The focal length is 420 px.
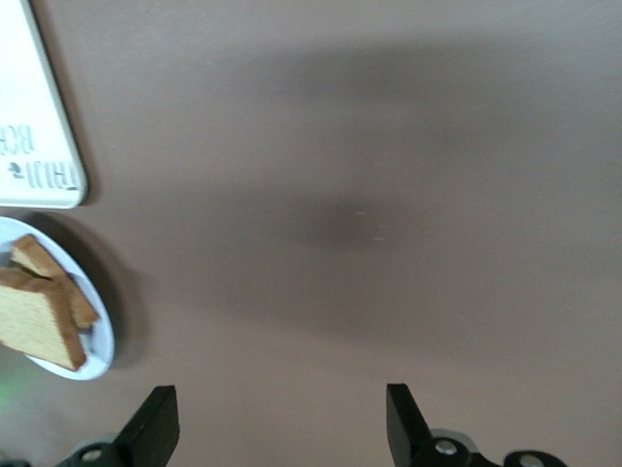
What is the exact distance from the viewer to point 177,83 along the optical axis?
0.338 meters

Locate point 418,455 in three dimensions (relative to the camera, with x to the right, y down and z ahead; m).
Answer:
(0.027, 0.057, 0.105)

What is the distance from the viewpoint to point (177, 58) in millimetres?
329

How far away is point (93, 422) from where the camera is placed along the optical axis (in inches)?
24.50

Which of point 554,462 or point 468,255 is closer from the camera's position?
point 554,462

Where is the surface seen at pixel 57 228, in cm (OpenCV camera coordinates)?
(-28.4, -0.5, 46.6)

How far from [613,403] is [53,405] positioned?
0.742m

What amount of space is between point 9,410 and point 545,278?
874mm

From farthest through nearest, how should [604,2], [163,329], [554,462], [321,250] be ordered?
[163,329] > [321,250] > [604,2] > [554,462]

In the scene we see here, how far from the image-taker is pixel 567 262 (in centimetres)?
28.1

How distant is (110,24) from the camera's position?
0.339 metres

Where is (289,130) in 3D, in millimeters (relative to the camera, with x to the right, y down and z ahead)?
(-16, -78, 318)

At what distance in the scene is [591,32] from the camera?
0.230 metres

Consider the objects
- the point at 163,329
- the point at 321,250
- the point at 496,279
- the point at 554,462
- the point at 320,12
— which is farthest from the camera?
the point at 163,329

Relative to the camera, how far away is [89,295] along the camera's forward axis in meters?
0.439

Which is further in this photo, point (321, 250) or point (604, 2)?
point (321, 250)

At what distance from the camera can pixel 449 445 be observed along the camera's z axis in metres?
0.106

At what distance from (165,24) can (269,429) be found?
416 millimetres

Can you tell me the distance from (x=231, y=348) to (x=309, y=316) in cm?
11.0

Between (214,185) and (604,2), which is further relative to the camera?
(214,185)

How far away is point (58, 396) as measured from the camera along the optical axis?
634 mm

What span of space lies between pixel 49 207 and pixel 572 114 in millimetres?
475

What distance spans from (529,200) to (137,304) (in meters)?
0.404
